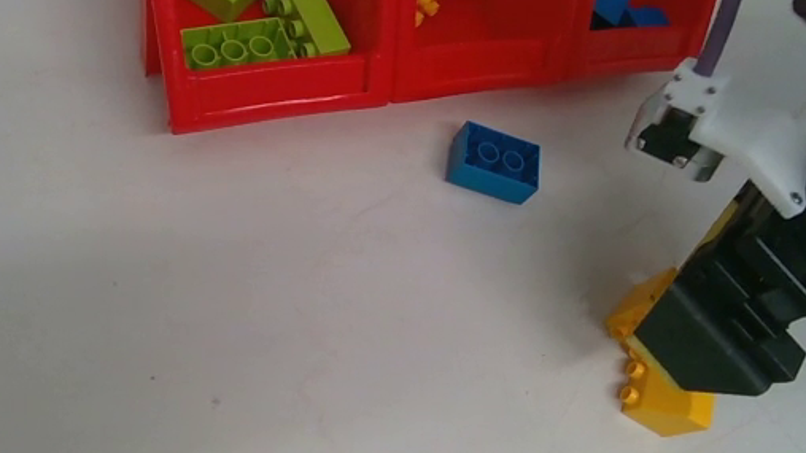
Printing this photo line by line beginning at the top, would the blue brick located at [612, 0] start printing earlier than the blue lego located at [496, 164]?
yes

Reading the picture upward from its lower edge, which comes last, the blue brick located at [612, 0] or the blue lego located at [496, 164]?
the blue brick

